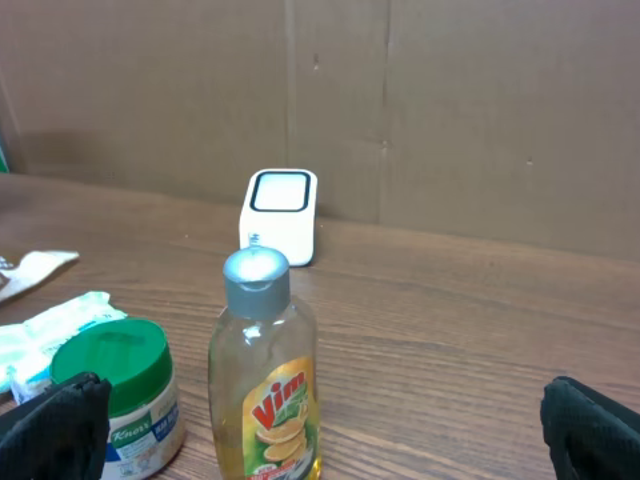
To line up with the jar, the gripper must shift left.
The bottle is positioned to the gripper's left.
